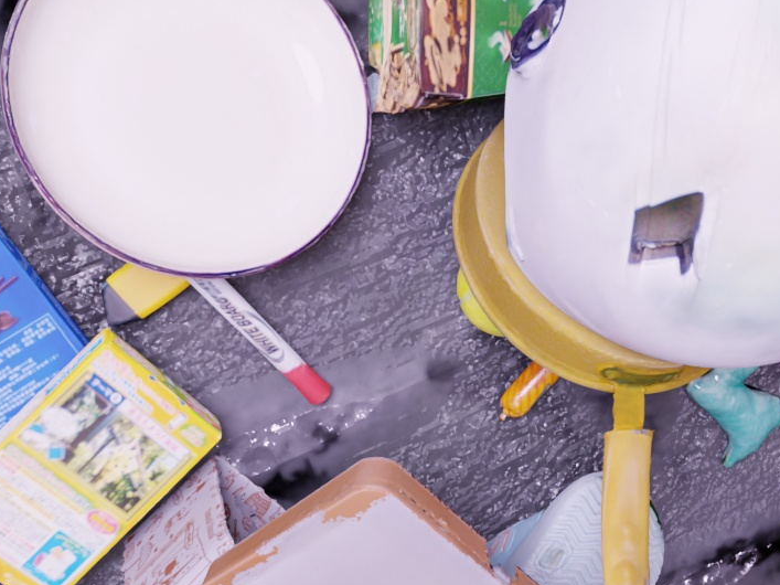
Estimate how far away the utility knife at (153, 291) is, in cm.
59.7
